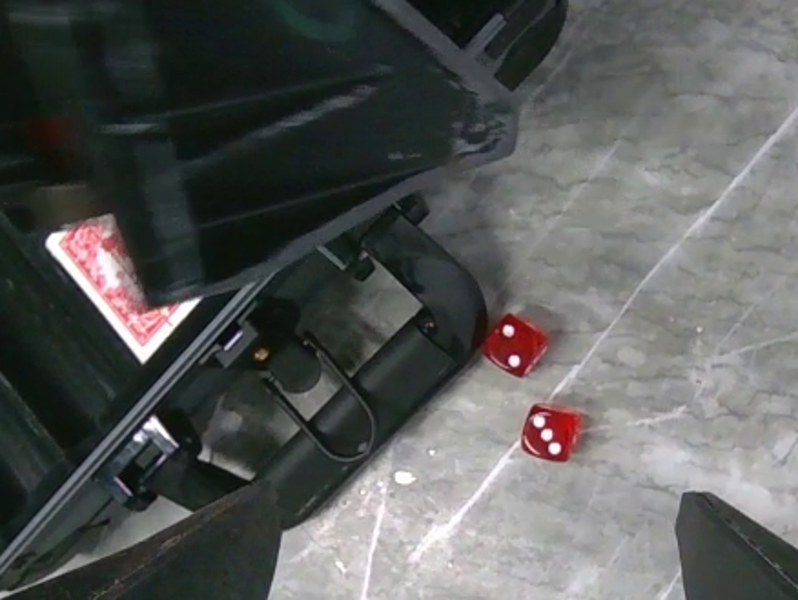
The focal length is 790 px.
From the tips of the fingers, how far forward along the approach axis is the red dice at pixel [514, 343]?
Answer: That'd be 115 mm.
